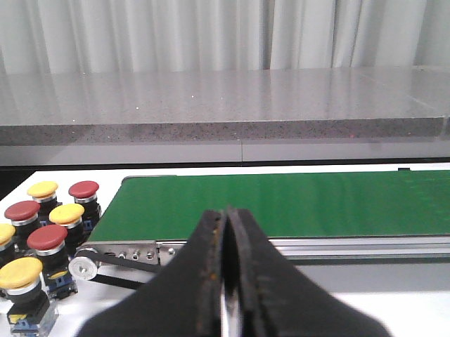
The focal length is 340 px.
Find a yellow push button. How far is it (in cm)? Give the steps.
Location: (44, 189)
Edges: (27, 189), (55, 189)
Size in pixels = 55 - 27 = 28 px
Actual size ~ 3.6 cm
Distance = focal length * actual size / size in pixels = 340 * 3.6 / 28 = 43.7 cm
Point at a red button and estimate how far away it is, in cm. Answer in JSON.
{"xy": [21, 210], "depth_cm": 41.3}
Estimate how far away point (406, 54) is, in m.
1.214
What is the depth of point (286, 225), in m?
0.375
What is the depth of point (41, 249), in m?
0.354
